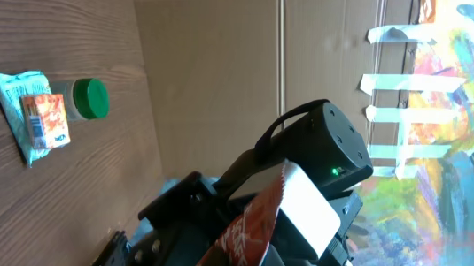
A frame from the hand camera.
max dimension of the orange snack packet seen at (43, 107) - 0.074 meters
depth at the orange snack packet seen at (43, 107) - 0.392 meters
